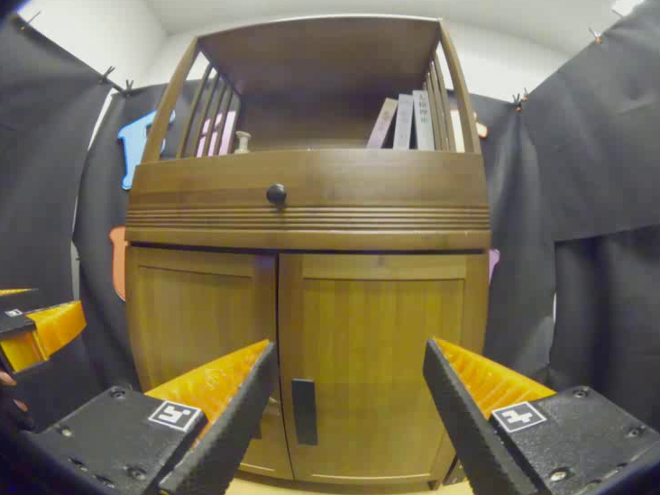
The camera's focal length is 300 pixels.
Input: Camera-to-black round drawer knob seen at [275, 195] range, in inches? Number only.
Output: 14.1
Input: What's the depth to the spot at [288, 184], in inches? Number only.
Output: 14.9
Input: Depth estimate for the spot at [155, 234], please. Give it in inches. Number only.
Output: 15.2
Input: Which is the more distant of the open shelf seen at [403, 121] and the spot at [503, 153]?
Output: spot at [503, 153]
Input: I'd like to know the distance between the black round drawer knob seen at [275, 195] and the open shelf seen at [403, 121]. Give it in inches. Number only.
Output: 17.3
